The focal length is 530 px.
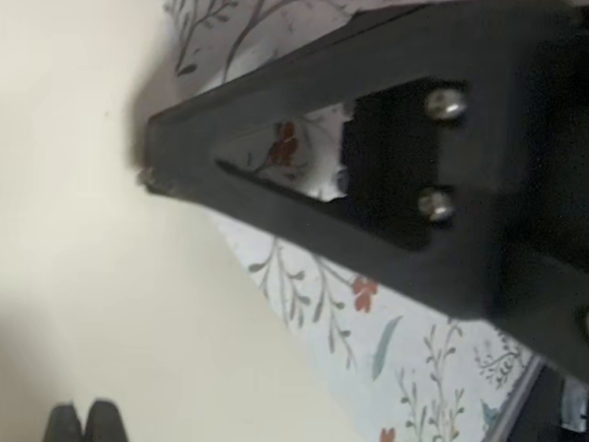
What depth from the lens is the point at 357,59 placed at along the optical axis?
125 mm

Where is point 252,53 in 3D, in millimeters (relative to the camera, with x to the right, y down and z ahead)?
(-12, -49, 168)

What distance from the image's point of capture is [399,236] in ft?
0.473

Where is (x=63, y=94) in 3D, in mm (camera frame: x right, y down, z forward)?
(-48, -25, 106)

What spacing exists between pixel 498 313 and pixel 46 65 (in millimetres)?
111

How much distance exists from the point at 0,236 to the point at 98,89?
40 millimetres

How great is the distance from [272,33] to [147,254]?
0.083m

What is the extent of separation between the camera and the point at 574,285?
0.129 meters

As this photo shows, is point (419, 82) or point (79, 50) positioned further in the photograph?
point (419, 82)

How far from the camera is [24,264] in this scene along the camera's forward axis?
101mm

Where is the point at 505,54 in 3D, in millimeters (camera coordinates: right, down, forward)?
(40, -33, 128)

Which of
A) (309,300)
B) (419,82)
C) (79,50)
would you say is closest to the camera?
(79,50)

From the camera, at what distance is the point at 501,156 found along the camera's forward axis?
134 mm

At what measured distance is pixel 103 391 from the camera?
0.403 feet

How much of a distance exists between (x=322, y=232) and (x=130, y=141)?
49mm

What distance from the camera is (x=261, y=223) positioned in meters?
0.133

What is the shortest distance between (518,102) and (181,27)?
0.076 meters

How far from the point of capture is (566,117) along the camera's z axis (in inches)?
5.31

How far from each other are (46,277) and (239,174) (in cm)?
5.0

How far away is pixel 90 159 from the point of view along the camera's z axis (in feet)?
0.376

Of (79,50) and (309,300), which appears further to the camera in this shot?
(309,300)

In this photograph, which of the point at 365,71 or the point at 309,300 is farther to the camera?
the point at 309,300

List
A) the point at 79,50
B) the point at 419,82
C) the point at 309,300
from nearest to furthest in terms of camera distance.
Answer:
1. the point at 79,50
2. the point at 419,82
3. the point at 309,300
